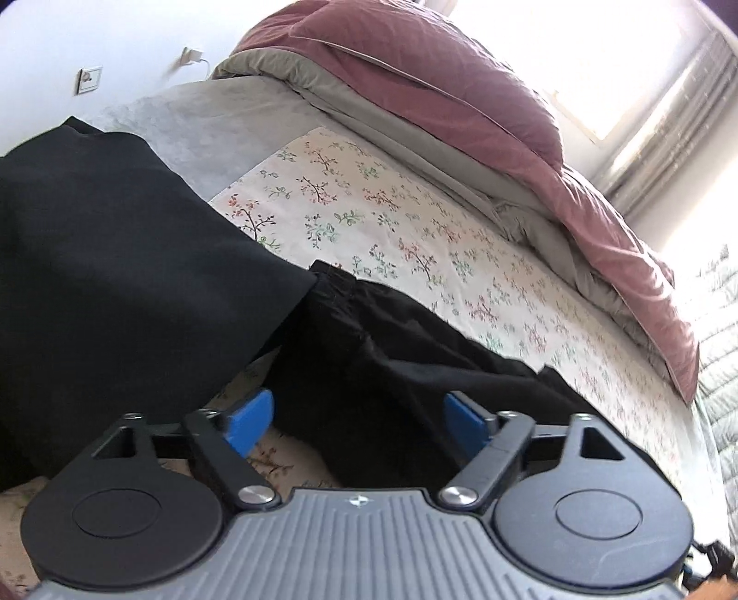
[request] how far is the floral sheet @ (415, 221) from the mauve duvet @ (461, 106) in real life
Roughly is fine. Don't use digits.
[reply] Thirty-four centimetres.
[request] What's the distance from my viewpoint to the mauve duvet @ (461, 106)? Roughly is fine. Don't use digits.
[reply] Fifty-nine centimetres.
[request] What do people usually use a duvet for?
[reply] It is used to keep warm while sleeping in bed.
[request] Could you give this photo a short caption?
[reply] A gripper reaches toward black fabric on an unmade bed.
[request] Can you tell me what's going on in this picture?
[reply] A gripper with blue-tipped fingers is positioned over dark fabric lying on a bed, with bedding pushed to the far side near a bright window.
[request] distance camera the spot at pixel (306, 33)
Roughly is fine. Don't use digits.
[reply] Fifty-four centimetres.
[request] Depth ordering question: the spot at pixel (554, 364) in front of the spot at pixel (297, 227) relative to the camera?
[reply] Nope.
